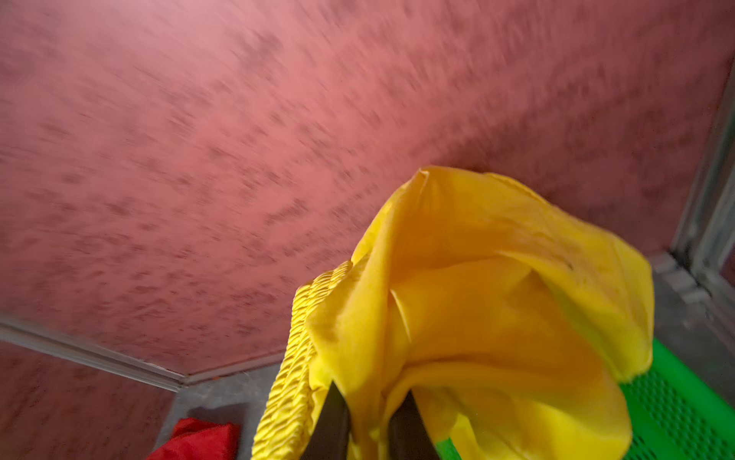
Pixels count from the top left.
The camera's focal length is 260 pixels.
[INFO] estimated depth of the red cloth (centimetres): 53.9
